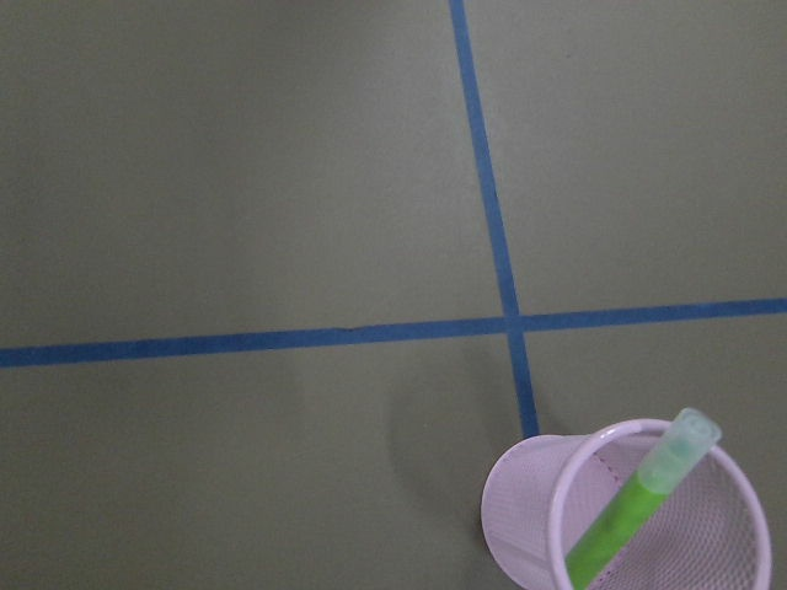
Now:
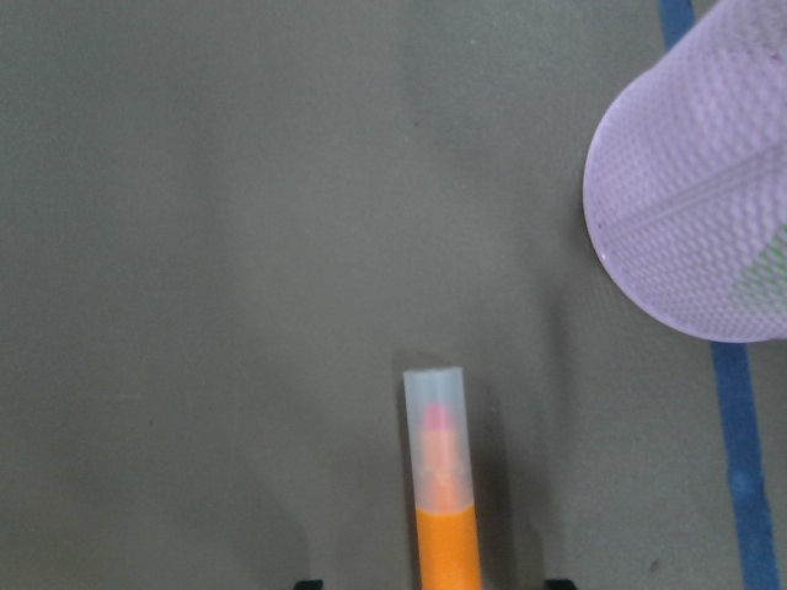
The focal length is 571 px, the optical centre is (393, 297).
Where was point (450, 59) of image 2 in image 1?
[406, 447]
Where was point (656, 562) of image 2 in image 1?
out of view
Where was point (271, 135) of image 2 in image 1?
[308, 487]
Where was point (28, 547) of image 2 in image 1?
out of view
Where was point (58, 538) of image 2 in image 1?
out of view
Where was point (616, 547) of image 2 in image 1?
out of view
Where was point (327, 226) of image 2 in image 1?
[337, 541]
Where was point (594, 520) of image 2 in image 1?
out of view
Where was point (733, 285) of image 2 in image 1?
out of view
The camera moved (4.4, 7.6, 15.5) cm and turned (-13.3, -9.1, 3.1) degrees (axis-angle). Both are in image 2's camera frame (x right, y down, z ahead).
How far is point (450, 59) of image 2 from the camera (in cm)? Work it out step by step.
Same point in image 1: (406, 447)
Lens distortion: small
Without the rotation = (406, 447) rotated by (13.3, 9.1, -3.1) degrees = (501, 309)
Shift in y = 309 - 59 = 250 px
Pixels from centre = 309 - 297 = 12 px
Depth = (focal length * move down - pixels from centre * move ahead) / shift = (571 * 7.6 - 12 * 15.5) / 250 = (4339.6 - 186) / 250 = 4153.6 / 250 = 16.6 cm
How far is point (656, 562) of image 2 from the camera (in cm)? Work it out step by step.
Same point in image 1: out of view, so can't triangulate
Depth ≈ 15.8 cm
